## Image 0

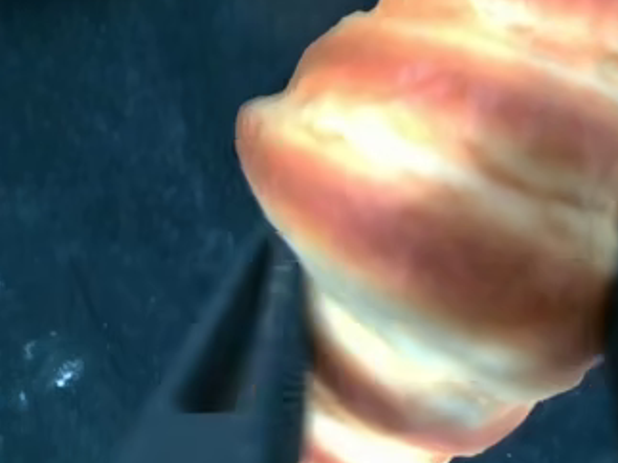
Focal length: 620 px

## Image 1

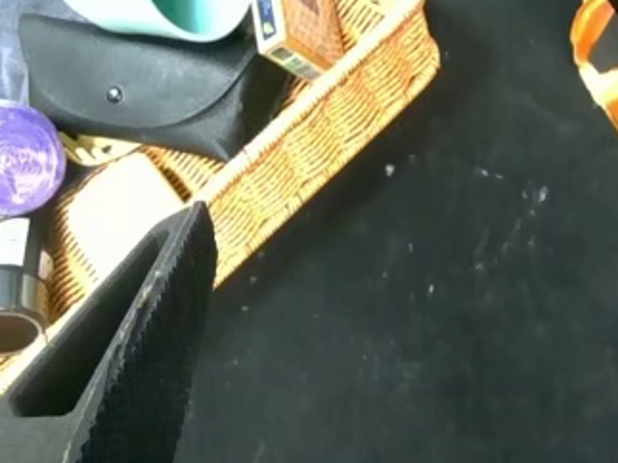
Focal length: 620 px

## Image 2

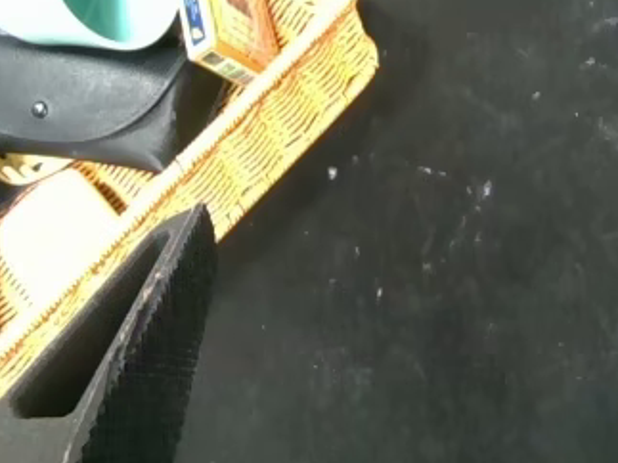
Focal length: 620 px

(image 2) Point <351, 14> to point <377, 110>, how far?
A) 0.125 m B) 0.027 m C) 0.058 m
C) 0.058 m

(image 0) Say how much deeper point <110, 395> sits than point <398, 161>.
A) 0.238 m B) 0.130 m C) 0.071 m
C) 0.071 m

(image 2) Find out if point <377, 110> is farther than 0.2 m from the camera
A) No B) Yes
B) Yes

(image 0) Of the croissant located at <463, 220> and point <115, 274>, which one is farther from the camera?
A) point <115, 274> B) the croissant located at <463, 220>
A) point <115, 274>

